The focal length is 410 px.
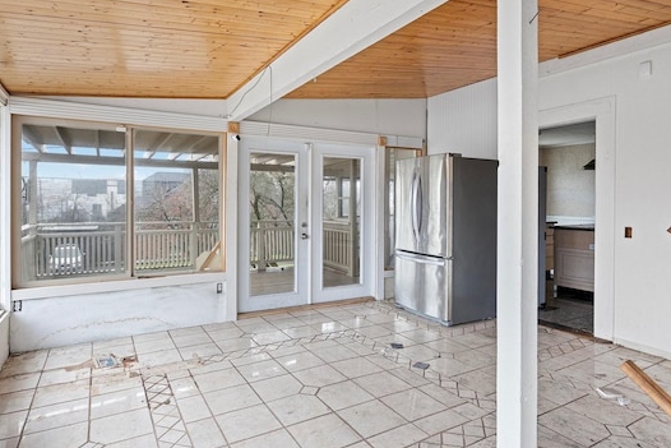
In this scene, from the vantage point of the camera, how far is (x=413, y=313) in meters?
4.86

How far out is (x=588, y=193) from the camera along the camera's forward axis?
6.17 meters

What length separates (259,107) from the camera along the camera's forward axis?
381cm

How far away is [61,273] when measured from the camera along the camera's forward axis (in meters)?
3.82

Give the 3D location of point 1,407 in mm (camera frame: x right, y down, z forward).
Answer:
(-2143, 1177, 2636)

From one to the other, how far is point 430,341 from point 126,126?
3626 millimetres

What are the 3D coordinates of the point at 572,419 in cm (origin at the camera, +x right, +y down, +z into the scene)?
(142, 117, 252)

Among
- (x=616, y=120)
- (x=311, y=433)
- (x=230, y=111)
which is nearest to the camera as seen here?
(x=311, y=433)

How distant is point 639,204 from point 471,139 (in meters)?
2.03

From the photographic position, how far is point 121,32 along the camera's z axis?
8.32 feet

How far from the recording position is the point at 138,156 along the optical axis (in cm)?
412

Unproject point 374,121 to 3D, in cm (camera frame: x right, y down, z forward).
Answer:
(51, -135, 540)

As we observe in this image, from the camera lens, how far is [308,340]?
12.9 feet

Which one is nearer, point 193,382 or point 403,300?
point 193,382

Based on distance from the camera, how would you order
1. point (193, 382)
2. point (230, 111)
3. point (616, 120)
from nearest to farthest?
point (193, 382), point (616, 120), point (230, 111)

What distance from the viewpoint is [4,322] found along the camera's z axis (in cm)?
340

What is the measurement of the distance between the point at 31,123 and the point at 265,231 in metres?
2.49

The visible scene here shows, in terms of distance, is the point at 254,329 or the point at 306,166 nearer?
the point at 254,329

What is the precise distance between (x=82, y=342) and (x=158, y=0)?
3.18m

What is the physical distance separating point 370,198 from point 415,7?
3660mm

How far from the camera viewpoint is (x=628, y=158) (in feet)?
11.7

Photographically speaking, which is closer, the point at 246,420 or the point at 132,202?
the point at 246,420

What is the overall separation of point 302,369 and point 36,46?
295cm
